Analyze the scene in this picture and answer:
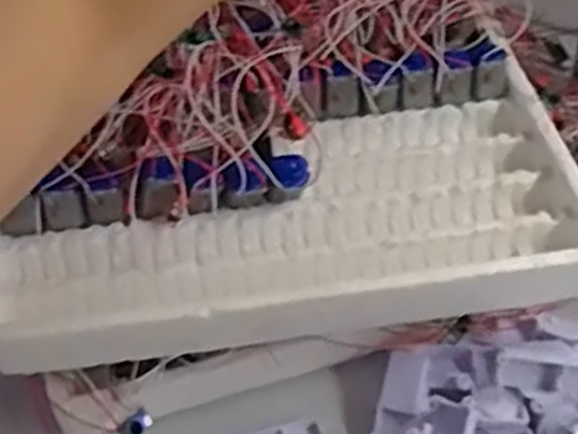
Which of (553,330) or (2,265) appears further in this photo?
(553,330)

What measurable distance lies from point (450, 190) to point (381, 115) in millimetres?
59

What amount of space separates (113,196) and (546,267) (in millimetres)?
195

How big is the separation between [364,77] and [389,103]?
0.076 feet

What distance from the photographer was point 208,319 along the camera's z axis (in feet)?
1.252

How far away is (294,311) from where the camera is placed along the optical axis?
387 mm

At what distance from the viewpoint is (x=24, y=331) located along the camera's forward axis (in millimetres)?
369

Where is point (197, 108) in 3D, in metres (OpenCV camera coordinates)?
(-0.045, -0.053, 0.426)

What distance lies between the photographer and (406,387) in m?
0.420

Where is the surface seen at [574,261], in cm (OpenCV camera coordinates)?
(12.2, 1.8, 39.4)

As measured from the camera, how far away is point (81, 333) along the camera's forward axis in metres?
0.373

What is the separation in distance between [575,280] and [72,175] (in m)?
0.229

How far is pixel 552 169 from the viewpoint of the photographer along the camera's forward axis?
0.434 metres

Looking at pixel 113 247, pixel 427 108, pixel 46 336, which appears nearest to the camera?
pixel 46 336

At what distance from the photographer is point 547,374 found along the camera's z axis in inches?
16.34

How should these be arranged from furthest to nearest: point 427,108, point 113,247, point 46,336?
point 427,108 → point 113,247 → point 46,336

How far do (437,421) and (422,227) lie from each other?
86 mm

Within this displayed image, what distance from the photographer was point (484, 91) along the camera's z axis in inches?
18.44

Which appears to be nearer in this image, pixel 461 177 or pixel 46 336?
pixel 46 336

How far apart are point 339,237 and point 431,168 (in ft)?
0.205

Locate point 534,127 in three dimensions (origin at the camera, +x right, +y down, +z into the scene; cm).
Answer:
(12.2, -4.6, 45.1)

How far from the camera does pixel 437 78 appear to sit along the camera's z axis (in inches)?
17.85
